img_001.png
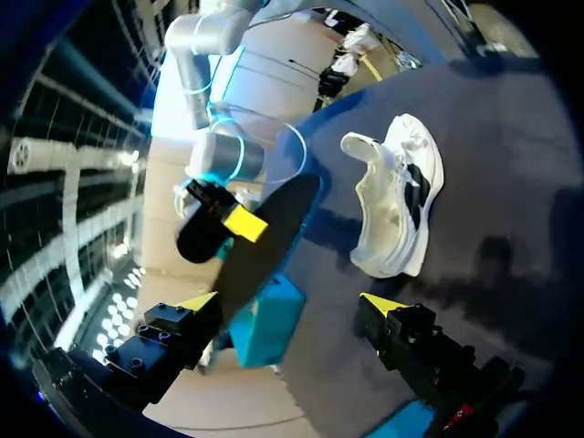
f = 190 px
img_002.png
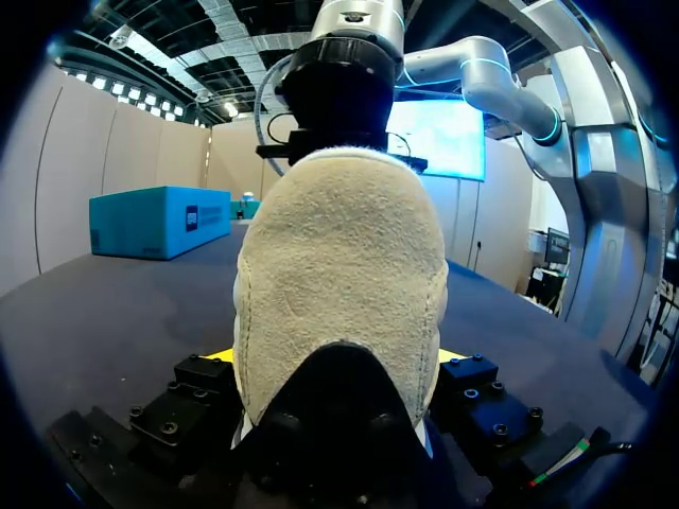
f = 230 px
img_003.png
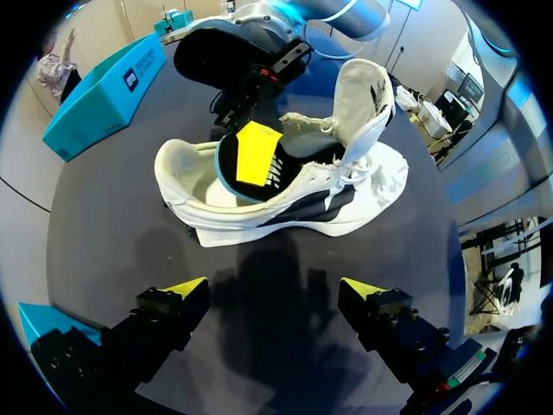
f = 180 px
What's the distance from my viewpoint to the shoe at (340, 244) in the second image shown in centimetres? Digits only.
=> 6.6
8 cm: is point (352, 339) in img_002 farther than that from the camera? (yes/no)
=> no
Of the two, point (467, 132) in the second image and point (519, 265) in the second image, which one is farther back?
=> point (519, 265) in the second image
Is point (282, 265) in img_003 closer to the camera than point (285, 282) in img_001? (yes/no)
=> yes
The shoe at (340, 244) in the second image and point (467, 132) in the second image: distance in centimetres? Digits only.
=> 178.0
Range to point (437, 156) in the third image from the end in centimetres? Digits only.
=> 23.5
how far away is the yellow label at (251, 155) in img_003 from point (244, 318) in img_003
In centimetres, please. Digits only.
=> 17.0
